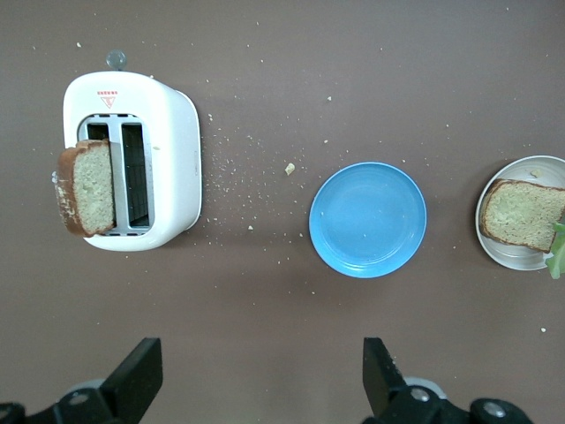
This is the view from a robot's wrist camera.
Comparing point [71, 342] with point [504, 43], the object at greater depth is point [71, 342].
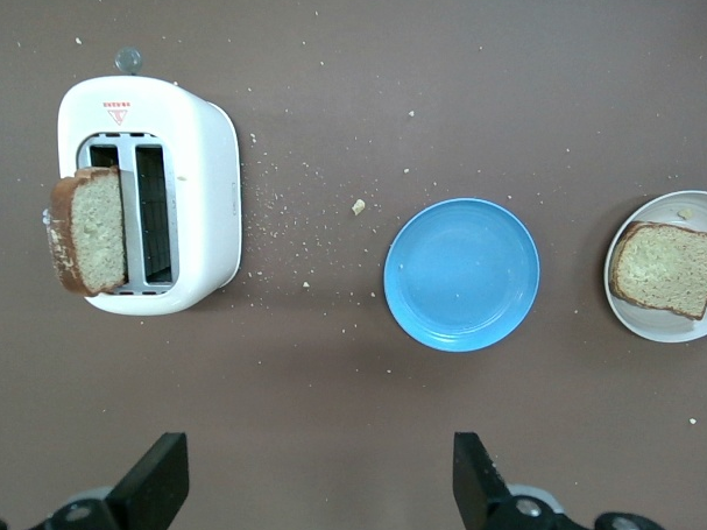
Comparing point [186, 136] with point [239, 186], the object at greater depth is point [239, 186].
